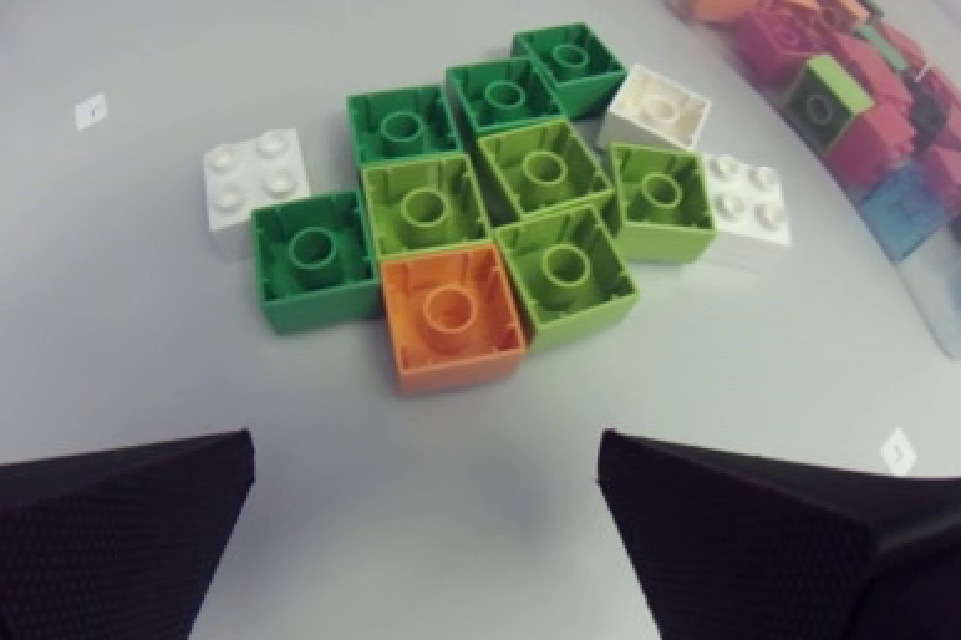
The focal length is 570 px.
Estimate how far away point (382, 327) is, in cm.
16.3
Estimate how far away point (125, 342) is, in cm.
15.9
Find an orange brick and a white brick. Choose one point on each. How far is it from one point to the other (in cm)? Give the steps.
Orange brick: at (454, 310), depth ≈ 14.8 cm
White brick: at (257, 178), depth ≈ 16.3 cm
Difference across the image ≈ 7.1 cm
Depth difference = 16.3 − 14.8 = 1.5 cm
Total distance = √(difference across the image² + depth difference²) = √(7.1² + 1.5²) = 7.3 cm
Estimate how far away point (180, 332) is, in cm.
16.1
